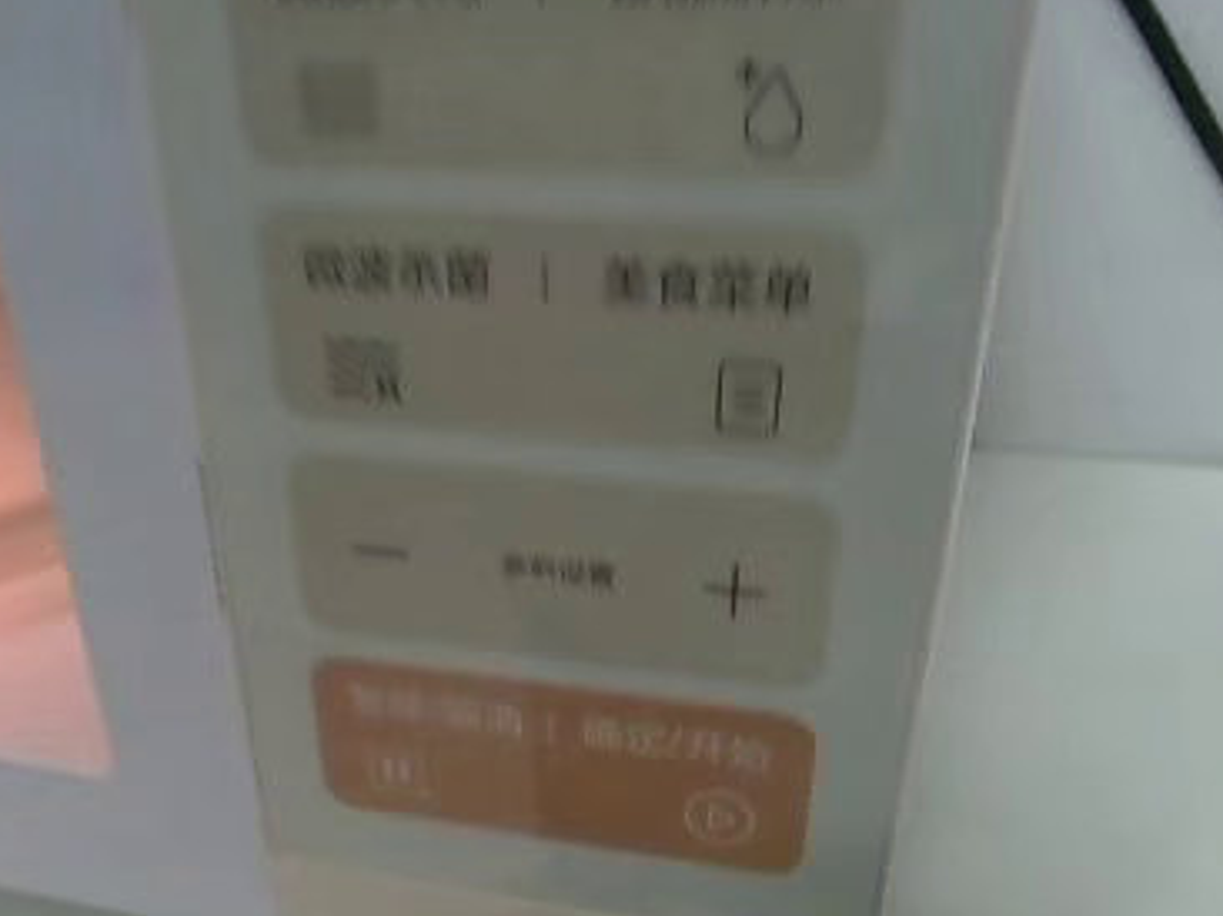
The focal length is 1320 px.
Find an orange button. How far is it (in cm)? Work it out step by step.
Position in the image: (673, 780)
Edge pixels: (318, 725), (810, 799)
Apparent size = sqrt((810 - 318)**2 + (799 - 725)**2) = 498 px
Actual size ~ 5.9 cm
Distance = focal length * actual size / apparent size = 1320 * 5.9 / 498 = 15.6 cm
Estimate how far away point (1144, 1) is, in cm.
35.0
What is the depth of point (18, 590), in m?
0.271
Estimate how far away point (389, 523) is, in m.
0.144
